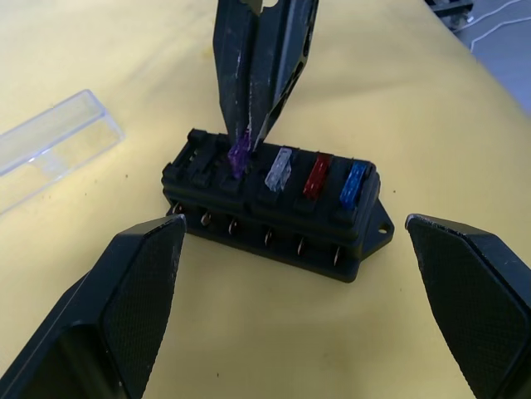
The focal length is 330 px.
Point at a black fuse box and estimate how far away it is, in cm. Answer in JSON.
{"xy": [323, 238], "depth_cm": 13.0}
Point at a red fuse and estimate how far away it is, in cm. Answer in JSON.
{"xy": [314, 184], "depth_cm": 13.1}
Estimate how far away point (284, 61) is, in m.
0.116
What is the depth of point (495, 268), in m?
0.064
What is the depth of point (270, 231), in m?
0.144
